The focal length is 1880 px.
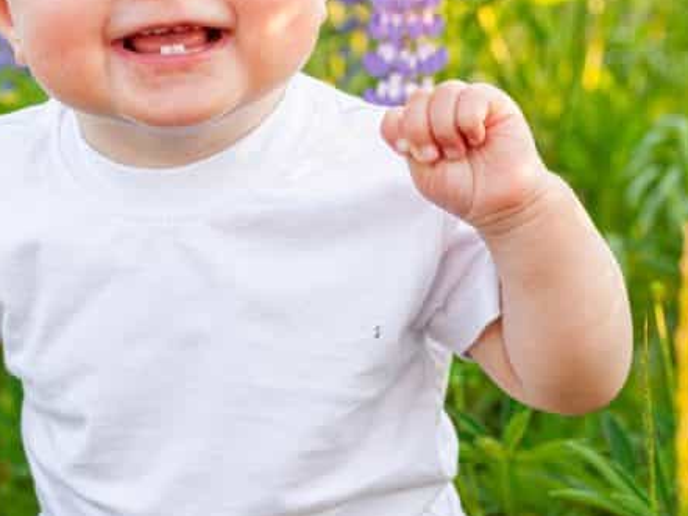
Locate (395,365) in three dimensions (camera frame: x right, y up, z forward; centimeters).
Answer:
(5, -10, 175)

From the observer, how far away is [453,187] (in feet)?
4.94

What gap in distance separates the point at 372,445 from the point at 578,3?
243cm

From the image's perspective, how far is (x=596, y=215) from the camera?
10.9 feet

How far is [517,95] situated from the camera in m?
3.81

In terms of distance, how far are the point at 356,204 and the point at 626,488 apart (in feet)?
1.92

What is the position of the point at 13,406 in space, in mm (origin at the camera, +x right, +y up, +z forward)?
(-455, -204, 2582)

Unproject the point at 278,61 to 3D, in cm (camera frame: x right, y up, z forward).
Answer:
(-6, 17, 163)

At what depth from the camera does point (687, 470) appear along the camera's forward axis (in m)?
1.48

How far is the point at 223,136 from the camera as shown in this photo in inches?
67.9

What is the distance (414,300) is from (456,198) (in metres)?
0.22

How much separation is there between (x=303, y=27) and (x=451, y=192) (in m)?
0.24

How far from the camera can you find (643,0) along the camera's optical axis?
4.33m

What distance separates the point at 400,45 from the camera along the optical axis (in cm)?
251

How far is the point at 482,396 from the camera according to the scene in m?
2.81

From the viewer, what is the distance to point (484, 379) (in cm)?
275
